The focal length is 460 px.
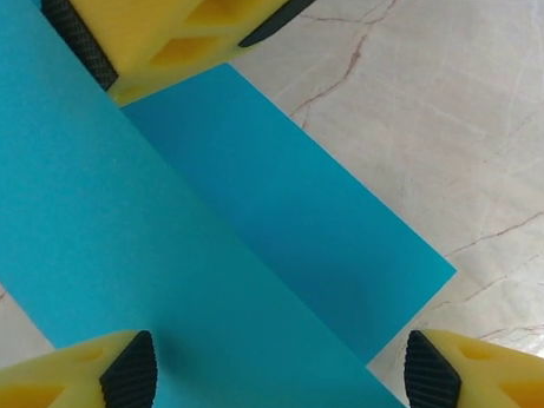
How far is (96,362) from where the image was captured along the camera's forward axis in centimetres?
7.7

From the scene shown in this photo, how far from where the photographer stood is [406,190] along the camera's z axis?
0.12m

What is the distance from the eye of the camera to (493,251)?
0.12 meters

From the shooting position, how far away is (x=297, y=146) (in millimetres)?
127

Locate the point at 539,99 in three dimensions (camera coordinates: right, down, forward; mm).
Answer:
(69, -27, 117)

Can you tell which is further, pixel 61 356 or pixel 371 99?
pixel 371 99

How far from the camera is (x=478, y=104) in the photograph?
119mm

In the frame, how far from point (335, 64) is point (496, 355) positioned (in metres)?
0.08

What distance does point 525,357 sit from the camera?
0.248 feet

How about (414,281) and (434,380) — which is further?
(414,281)

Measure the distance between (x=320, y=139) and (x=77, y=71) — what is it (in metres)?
0.07

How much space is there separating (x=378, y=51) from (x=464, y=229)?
2.07 inches

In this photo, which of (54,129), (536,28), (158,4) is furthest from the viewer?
(536,28)

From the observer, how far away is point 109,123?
0.08 meters

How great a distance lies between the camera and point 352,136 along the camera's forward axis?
12.4 cm

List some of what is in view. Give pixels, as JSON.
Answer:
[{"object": "band", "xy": [280, 390]}]

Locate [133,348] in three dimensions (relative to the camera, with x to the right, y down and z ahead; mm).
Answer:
(-24, 25, 83)
